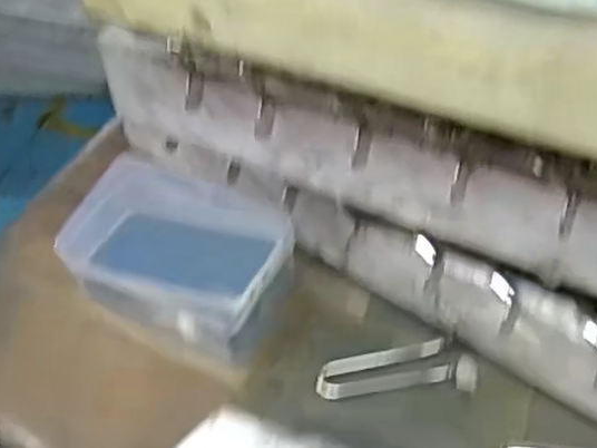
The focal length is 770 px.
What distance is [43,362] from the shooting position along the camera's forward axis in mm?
650

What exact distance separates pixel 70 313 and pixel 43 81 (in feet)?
5.451

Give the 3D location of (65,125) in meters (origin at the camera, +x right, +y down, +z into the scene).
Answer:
(-0.615, -0.260, 2.029)

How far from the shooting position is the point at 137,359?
640 mm

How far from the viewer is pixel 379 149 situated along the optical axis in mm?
518

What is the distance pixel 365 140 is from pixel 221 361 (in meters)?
0.237

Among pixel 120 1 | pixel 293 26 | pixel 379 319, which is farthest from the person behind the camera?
pixel 379 319

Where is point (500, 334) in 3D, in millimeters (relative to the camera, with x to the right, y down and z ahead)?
(151, 83, 571)

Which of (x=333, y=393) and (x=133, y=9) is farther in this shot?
(x=333, y=393)

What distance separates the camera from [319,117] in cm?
52.8

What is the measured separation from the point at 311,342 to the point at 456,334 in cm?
11.8

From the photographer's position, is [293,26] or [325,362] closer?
[293,26]

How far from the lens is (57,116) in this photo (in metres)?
2.044

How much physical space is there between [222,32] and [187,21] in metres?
0.023

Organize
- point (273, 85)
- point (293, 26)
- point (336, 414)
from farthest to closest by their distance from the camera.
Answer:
1. point (336, 414)
2. point (273, 85)
3. point (293, 26)

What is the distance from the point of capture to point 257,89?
0.541 m

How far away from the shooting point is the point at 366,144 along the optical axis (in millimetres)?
512

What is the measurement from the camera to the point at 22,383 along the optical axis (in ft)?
2.130

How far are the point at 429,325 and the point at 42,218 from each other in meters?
0.390

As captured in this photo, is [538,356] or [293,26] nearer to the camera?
[293,26]

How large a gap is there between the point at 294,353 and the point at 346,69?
0.282 m

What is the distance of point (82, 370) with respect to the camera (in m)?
0.638

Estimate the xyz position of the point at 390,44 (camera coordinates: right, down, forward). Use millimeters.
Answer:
(49, -95, 405)
